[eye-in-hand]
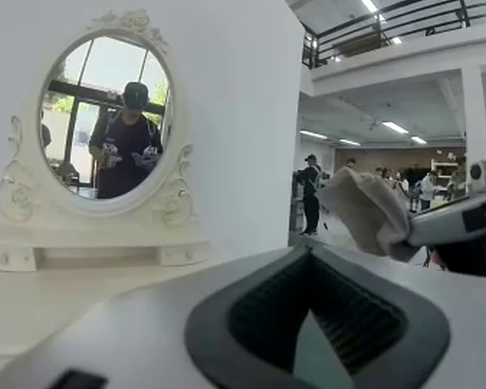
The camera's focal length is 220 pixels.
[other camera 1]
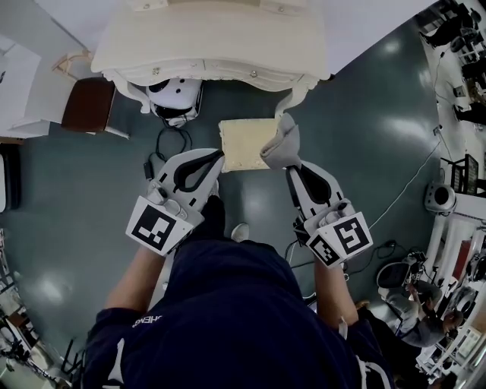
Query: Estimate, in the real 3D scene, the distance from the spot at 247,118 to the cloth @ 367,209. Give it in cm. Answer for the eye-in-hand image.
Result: approximately 84.0cm
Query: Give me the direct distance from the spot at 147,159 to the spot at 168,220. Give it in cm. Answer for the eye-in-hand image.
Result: approximately 22.8cm
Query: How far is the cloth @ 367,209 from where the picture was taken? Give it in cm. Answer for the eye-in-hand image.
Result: approximately 18.1cm
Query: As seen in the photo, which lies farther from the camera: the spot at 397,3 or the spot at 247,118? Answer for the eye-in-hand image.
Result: the spot at 397,3
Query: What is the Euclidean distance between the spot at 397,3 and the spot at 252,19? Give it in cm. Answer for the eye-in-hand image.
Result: approximately 298.6cm
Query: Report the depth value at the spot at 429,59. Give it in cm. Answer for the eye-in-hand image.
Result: approximately 154.7cm
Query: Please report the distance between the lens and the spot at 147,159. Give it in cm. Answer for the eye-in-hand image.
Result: approximately 76.8cm
